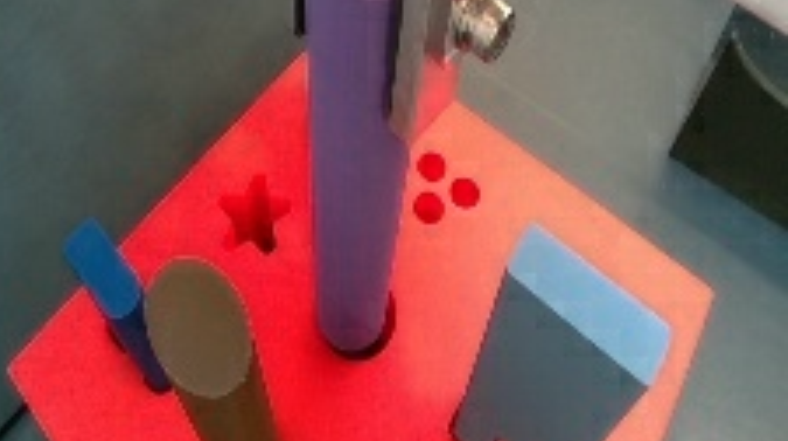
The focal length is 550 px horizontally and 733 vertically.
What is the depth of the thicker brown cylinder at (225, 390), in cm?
13.1
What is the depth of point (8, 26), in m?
0.28
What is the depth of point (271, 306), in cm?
25.5
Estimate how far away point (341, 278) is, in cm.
19.6
